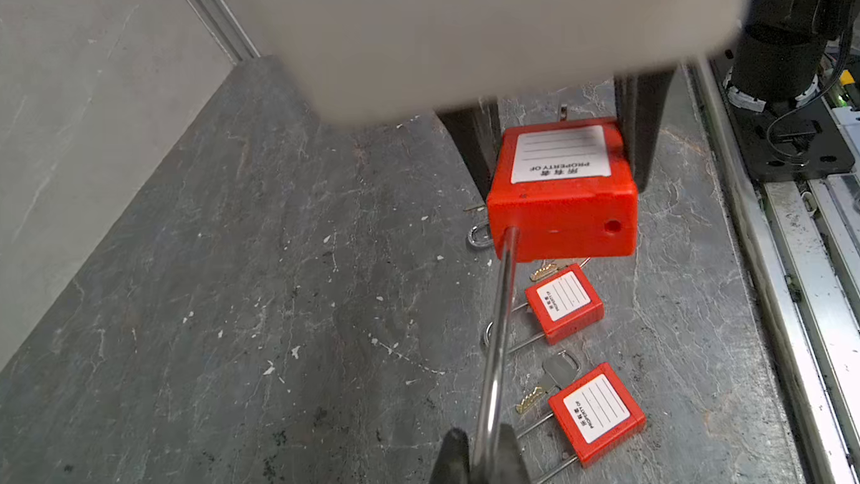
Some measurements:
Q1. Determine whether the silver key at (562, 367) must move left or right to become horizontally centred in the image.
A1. Left.

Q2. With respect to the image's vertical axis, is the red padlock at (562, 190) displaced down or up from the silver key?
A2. Up.

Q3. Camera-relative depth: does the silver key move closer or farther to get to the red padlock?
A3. Closer.

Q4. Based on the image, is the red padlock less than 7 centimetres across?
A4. Yes.

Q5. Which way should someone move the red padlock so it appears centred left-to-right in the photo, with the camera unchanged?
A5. Left.

